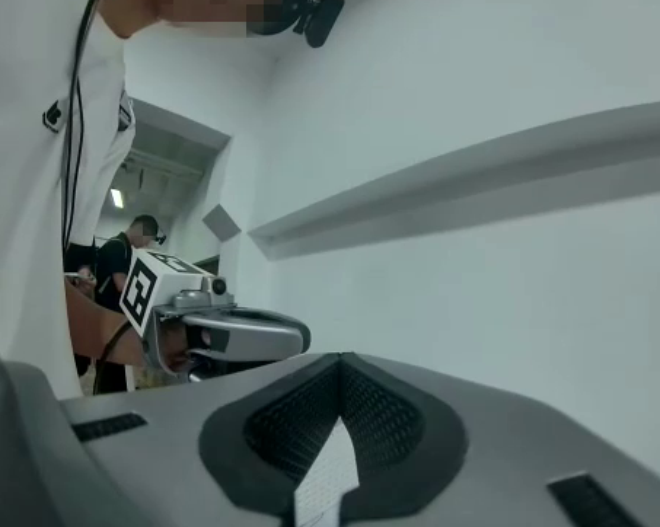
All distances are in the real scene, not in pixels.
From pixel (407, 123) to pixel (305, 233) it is 67 centimetres.
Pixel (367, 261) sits 75 centimetres from the camera.
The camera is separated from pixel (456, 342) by 51 centimetres.
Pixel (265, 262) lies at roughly 134 centimetres from the camera.
